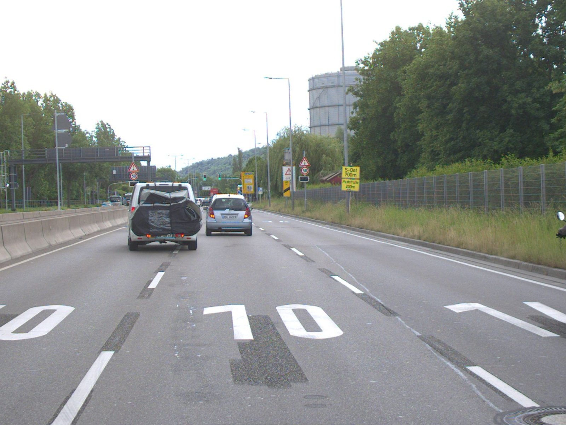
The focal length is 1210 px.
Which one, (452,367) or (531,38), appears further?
(531,38)

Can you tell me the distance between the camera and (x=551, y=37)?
67662 millimetres

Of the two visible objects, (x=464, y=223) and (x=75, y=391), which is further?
(x=464, y=223)

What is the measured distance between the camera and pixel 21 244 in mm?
28901

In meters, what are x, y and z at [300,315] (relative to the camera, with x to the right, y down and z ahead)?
(0.22, 1.30, 15.35)

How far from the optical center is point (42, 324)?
14.2m

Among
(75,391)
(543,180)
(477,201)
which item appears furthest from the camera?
(477,201)

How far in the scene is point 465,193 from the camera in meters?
47.1

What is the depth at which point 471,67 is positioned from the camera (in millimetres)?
69421

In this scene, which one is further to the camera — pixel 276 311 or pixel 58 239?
pixel 58 239

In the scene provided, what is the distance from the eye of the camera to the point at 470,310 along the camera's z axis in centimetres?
1596

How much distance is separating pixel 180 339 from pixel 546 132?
55000mm

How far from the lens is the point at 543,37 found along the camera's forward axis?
215ft

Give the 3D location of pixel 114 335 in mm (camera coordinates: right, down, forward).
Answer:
(-1833, 1328, 13142)

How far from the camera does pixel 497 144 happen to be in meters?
64.0

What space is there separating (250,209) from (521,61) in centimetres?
2790

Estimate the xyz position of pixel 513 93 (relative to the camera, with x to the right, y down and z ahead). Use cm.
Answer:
(1237, -635, 6518)

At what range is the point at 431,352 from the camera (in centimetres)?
1177

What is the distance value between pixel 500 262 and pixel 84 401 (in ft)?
61.7

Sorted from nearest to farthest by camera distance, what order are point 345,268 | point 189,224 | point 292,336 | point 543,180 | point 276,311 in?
point 292,336, point 276,311, point 345,268, point 189,224, point 543,180

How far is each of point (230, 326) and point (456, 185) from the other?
3573 cm

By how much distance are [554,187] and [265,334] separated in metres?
22.3

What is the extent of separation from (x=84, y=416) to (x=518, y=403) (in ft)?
10.4
